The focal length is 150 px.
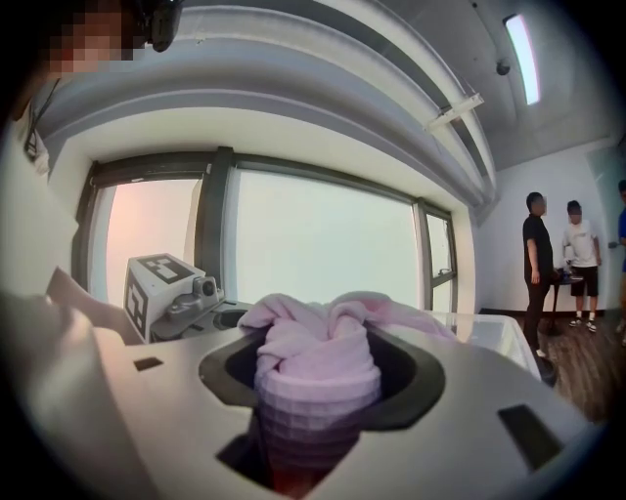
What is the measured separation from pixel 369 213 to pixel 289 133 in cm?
75.9

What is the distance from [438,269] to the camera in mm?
1425

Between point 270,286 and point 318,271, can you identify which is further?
point 318,271

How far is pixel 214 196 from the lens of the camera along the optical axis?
570 millimetres

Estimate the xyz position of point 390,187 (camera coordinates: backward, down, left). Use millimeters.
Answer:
(-1100, -513, -634)

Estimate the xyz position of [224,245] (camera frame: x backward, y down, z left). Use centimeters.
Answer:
(-59.1, -1.2, 39.6)

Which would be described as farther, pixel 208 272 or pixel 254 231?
pixel 254 231

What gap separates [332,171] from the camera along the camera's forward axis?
88.3cm

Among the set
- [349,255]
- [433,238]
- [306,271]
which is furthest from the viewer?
[433,238]

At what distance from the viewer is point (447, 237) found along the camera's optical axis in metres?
1.622

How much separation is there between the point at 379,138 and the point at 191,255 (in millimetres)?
1172

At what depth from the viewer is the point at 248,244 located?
27.26 inches

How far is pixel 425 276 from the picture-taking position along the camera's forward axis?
122.7 cm

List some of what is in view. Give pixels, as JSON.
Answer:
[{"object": "pink garment", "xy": [319, 377]}]

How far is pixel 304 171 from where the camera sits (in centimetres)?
81.5

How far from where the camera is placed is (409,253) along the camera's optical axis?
4.022 ft

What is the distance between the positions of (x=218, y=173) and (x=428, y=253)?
172.9 cm

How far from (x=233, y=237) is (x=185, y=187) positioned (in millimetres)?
365
